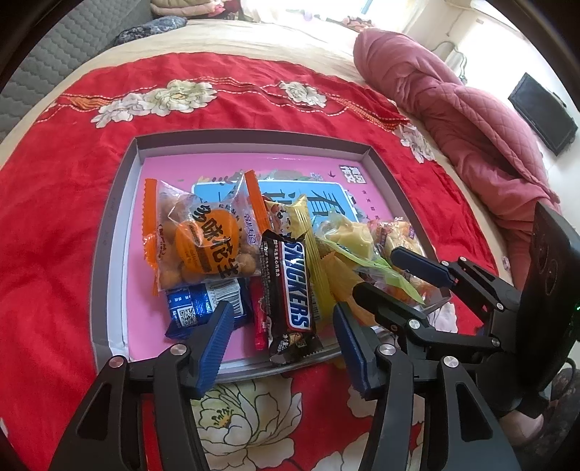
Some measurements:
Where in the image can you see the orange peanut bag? 203,243
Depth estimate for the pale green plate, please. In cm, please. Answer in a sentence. The camera can't see the pale green plate from here.
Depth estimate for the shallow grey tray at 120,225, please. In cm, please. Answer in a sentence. From the viewpoint of this photo, the shallow grey tray at 120,225 is 15.1 centimetres away.
